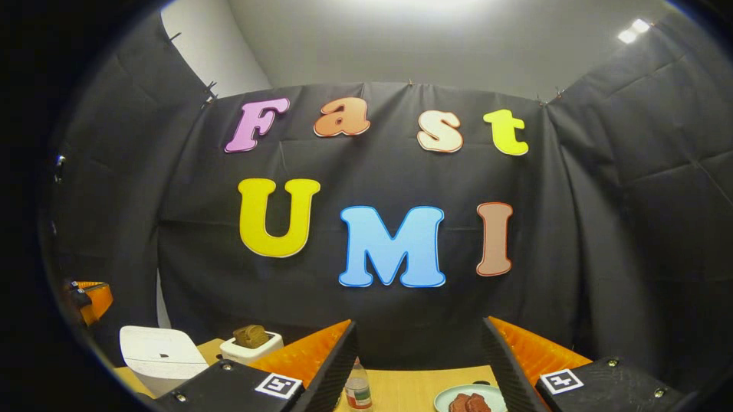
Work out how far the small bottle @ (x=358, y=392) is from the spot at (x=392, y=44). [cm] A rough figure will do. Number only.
238
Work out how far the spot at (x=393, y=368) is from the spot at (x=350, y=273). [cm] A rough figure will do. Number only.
45
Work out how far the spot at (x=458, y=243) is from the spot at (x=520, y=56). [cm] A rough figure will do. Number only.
176
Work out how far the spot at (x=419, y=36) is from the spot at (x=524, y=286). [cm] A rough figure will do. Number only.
206
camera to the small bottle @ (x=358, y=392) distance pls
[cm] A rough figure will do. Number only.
42
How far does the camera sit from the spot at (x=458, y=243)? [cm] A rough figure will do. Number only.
84
